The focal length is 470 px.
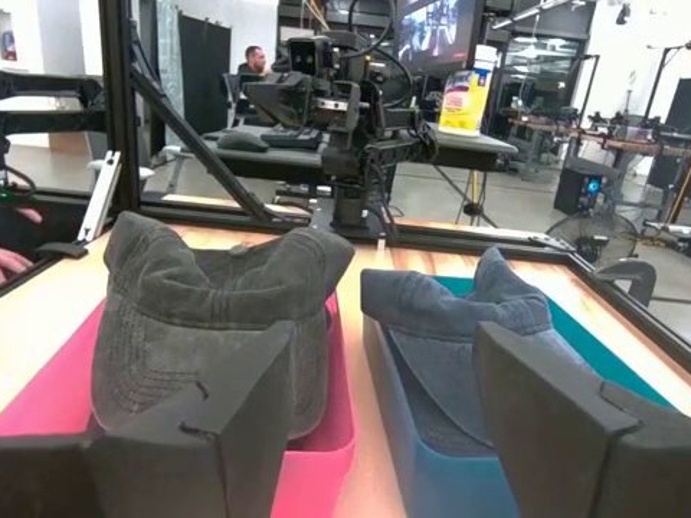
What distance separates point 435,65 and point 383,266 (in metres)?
0.68

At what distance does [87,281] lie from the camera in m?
0.54

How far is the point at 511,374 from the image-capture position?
3.40 inches

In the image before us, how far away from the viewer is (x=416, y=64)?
1.24 meters

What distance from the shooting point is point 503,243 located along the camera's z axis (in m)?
0.79

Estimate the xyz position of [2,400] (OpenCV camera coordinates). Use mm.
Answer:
(-257, 106, 346)

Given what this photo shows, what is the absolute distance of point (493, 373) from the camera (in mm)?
95

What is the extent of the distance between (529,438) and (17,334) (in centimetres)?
48.3

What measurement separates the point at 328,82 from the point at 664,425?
1.819 ft

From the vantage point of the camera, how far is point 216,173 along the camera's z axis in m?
0.76

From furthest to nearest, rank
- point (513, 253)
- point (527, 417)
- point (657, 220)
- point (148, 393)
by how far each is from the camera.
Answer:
point (657, 220)
point (513, 253)
point (148, 393)
point (527, 417)

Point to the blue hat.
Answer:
[465, 324]

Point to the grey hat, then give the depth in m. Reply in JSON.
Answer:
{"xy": [219, 324], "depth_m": 0.269}

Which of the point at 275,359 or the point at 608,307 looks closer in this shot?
the point at 275,359

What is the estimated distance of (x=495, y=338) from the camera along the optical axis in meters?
0.09

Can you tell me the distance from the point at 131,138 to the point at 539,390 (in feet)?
2.56

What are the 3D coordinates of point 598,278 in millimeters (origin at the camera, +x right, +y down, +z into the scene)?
(369, 29, 676)

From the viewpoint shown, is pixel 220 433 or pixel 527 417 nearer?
pixel 220 433

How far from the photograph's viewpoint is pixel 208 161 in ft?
2.48
